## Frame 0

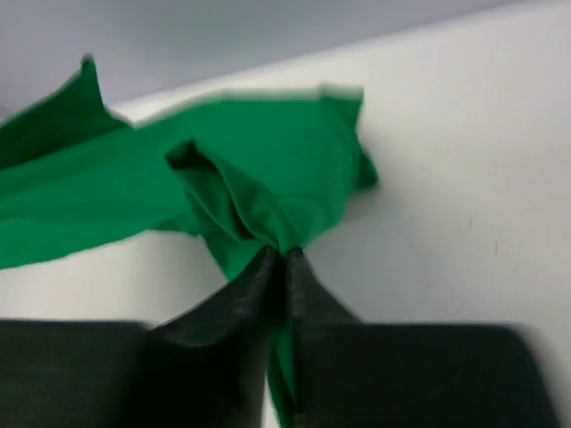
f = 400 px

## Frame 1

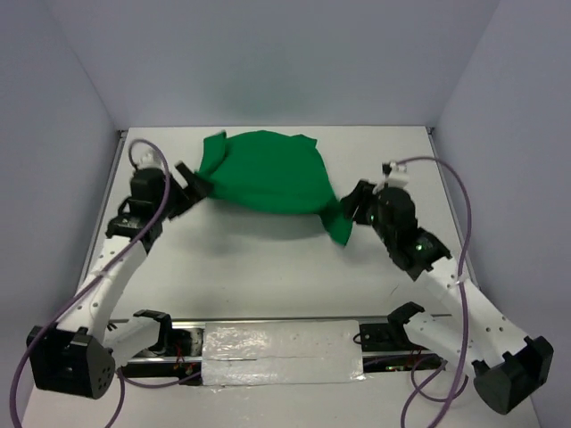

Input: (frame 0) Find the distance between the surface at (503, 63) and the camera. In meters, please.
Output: 0.458m.
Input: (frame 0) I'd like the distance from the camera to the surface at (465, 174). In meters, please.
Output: 0.429m or so.
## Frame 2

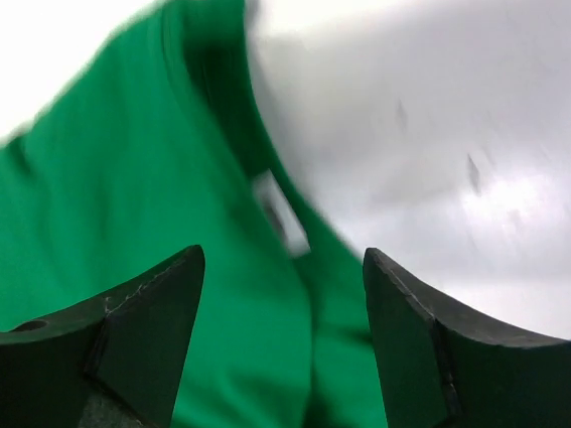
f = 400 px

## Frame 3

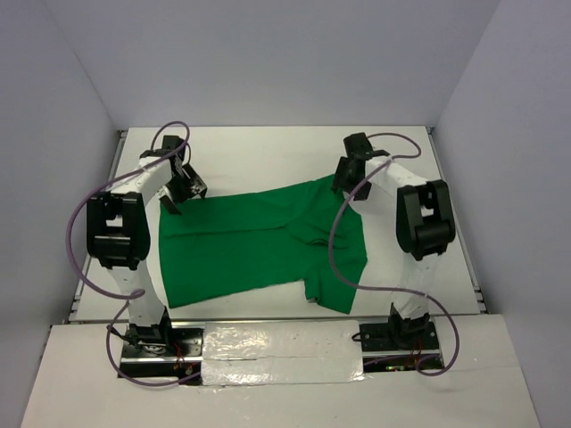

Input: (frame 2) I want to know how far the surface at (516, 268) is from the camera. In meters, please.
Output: Close to 0.160m.
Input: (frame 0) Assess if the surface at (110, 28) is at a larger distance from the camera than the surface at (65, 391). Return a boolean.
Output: true
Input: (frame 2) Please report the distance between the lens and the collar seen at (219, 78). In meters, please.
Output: Close to 0.146m.
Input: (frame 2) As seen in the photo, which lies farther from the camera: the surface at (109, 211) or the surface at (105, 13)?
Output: The surface at (109, 211) is the farther one.
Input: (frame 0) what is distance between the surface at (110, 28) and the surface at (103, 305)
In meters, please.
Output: It comes to 0.414m.
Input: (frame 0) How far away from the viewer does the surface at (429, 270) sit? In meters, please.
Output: Roughly 0.410m from the viewpoint.
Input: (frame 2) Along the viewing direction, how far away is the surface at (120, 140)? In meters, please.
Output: Somewhere near 0.164m.
